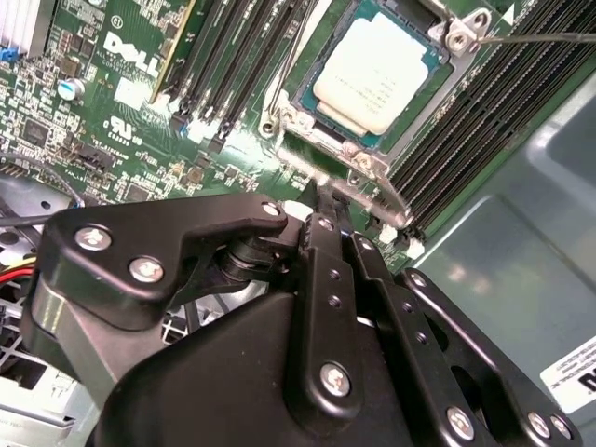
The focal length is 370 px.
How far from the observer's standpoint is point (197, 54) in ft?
0.549

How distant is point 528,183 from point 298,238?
133mm

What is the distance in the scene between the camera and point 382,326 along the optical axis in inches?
3.59

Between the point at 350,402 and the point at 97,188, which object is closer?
the point at 350,402

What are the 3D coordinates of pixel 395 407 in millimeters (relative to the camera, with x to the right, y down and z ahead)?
(20, 37, 72)

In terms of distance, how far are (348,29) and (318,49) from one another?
0.055 feet

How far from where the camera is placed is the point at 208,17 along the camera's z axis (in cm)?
16.0

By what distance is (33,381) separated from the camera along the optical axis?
7.43 inches

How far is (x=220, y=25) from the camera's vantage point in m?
0.162

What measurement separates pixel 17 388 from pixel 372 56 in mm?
235

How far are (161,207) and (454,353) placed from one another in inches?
3.39

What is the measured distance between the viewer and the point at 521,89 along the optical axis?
179mm

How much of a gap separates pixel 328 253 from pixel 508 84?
0.140 meters

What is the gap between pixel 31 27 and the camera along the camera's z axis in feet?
0.515

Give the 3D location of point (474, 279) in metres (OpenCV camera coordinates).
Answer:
(0.090, 0.029, 0.185)

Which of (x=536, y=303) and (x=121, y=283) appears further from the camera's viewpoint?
(x=536, y=303)

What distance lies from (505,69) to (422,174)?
62 millimetres

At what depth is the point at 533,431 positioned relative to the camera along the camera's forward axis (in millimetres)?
77

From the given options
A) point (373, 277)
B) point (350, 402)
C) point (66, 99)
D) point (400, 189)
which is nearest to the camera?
point (350, 402)

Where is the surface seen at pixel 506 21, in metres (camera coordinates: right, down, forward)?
(0.094, -0.090, 0.164)

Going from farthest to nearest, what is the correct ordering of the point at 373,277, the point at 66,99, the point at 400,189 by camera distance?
1. the point at 400,189
2. the point at 66,99
3. the point at 373,277

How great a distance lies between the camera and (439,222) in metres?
0.217

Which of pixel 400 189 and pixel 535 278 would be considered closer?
pixel 535 278
